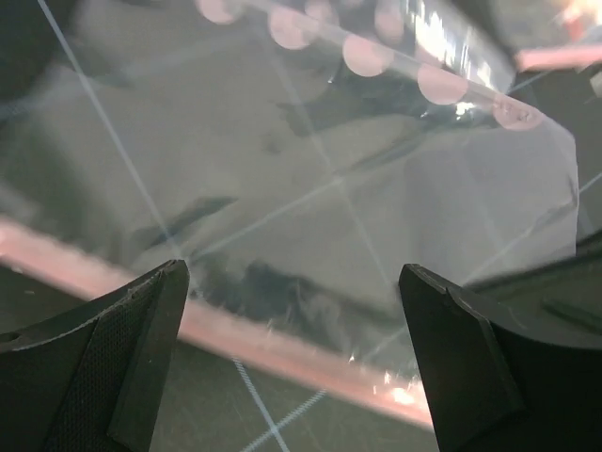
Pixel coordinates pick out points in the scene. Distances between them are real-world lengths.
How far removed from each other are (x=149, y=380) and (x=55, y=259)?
0.346 ft

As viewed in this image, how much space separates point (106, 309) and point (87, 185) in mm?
119

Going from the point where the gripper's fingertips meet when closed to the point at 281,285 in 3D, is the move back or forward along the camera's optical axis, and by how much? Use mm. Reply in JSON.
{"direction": "forward", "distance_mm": 70}

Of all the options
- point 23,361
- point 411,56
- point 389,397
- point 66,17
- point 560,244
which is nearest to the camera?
point 23,361

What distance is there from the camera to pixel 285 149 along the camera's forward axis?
229 mm

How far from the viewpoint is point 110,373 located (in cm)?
8.9

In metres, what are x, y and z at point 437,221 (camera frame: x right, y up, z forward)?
(0.098, 0.004, 0.266)

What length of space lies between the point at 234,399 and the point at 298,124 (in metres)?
0.17

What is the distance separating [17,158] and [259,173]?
121 mm

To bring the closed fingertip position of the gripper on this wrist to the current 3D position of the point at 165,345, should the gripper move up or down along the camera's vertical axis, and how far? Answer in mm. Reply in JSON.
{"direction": "down", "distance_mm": 21}

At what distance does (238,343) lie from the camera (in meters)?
0.21

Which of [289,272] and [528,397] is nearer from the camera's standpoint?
[528,397]

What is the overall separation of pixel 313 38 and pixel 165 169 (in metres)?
0.13

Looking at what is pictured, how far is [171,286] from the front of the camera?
0.433 feet

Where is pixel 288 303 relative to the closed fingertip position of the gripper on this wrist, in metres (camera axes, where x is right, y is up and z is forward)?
(-0.005, -0.027, 0.070)

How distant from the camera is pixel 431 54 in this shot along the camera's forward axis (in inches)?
11.04

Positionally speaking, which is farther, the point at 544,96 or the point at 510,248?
the point at 544,96

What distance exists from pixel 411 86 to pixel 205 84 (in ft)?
0.49

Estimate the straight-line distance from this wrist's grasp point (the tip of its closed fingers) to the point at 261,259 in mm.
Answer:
70

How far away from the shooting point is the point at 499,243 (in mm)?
285

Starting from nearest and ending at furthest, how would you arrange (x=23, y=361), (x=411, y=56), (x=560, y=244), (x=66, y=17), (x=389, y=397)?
1. (x=23, y=361)
2. (x=66, y=17)
3. (x=389, y=397)
4. (x=411, y=56)
5. (x=560, y=244)

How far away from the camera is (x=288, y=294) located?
0.722 feet

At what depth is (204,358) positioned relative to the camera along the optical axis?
199 mm

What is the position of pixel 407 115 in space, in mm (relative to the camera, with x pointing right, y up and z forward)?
(77, 81, 266)

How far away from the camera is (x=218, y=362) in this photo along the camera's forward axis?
0.661ft

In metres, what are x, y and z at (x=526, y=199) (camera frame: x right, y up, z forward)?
(0.184, 0.024, 0.301)

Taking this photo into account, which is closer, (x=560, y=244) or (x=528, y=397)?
(x=528, y=397)
